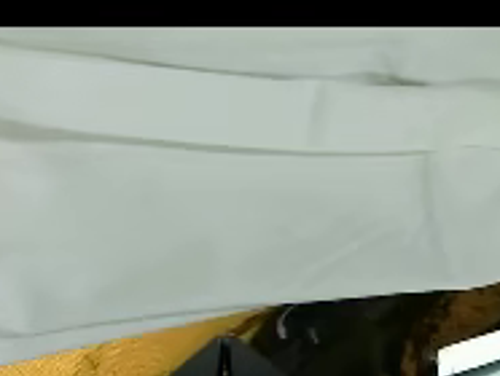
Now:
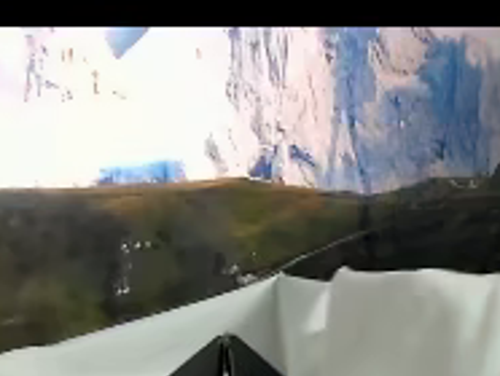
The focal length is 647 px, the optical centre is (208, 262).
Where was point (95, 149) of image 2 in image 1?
out of view
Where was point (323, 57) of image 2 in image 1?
out of view
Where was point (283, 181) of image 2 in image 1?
out of view
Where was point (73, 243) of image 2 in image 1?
out of view
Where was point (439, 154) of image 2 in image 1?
out of view
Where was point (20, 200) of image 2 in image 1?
out of view
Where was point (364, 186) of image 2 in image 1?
out of view
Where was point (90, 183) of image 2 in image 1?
out of view
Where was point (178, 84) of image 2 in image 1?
out of view
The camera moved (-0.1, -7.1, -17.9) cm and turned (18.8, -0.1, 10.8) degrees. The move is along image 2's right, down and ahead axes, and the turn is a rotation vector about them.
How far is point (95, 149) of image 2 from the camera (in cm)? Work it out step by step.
In image 1: out of view, so can't triangulate
Estimated depth ~ 47.1 cm
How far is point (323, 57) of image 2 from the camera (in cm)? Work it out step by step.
In image 1: out of view, so can't triangulate
Estimated depth ~ 57.3 cm
